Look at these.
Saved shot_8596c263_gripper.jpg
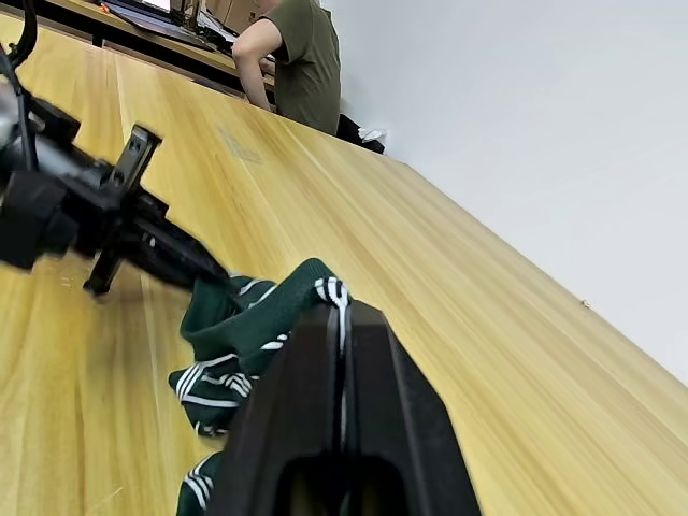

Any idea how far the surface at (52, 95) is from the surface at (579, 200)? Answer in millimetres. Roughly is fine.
916mm.

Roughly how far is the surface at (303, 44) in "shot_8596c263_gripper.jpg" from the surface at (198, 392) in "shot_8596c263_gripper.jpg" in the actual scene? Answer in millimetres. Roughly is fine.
1148mm.

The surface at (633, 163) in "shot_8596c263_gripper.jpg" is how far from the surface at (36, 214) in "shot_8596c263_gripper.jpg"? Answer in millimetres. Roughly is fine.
833mm.

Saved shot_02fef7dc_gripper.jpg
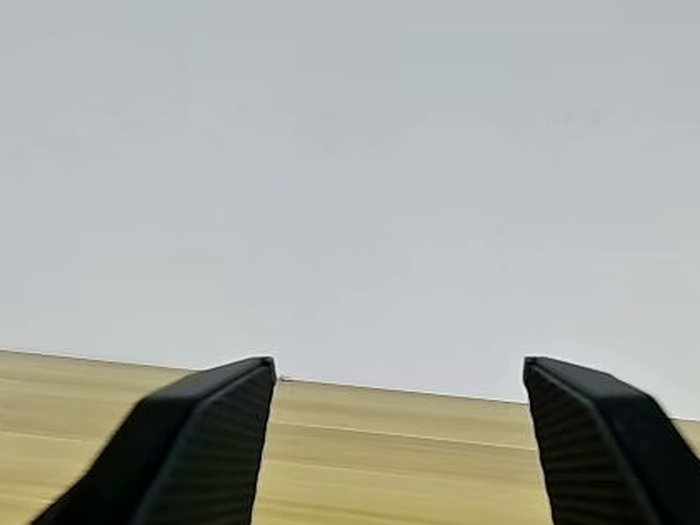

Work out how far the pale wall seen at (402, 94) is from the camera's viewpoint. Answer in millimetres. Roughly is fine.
691mm.

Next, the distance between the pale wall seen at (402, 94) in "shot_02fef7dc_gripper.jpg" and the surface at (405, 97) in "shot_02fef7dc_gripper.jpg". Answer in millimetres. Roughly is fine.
6mm.

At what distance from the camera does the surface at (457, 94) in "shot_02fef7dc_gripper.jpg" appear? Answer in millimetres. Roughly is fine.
677mm.

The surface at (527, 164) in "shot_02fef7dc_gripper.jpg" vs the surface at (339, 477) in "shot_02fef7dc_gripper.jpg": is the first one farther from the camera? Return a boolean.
True

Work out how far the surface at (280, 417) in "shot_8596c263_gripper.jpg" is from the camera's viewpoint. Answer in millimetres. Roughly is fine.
61mm.

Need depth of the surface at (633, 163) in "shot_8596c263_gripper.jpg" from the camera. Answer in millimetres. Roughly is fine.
601mm.

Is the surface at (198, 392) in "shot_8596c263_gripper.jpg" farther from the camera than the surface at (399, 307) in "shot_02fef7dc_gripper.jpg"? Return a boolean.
False

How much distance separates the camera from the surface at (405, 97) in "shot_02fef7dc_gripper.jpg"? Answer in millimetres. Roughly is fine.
690mm.

